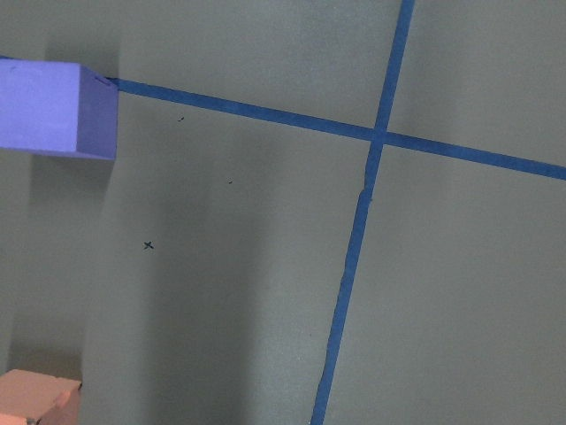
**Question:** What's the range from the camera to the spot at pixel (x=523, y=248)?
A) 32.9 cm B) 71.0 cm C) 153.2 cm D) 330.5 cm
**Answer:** A) 32.9 cm

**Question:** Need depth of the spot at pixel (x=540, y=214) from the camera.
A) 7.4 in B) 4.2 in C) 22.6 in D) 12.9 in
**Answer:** D) 12.9 in

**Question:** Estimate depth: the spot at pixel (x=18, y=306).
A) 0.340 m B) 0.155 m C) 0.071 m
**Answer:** A) 0.340 m

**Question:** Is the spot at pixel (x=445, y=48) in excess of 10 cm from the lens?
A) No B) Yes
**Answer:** B) Yes

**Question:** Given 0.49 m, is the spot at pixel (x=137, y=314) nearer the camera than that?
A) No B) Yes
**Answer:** B) Yes

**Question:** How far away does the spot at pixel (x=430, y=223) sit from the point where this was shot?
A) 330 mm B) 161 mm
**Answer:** A) 330 mm

